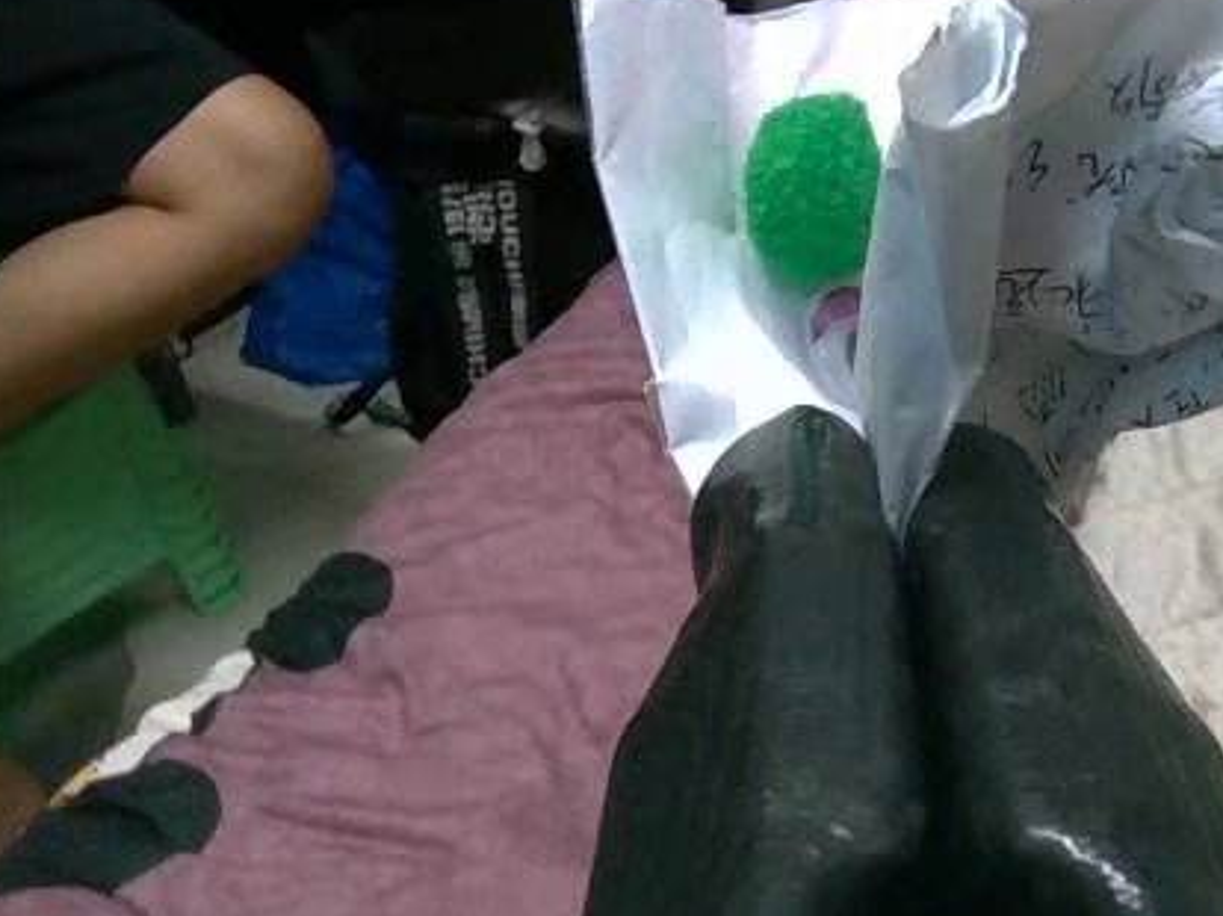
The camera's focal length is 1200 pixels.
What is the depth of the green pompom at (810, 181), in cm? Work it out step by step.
Physical span ≈ 2.0 cm
Endpoints: (810, 96), (810, 294)
Span in pixels = 294 − 96 = 198 px
Depth = focal length × physical span ÷ span in pixels = 1200 × 2.0 ÷ 198 = 12.1 cm
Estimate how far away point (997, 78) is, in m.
0.082
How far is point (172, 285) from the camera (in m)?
0.899
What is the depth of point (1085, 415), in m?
0.120
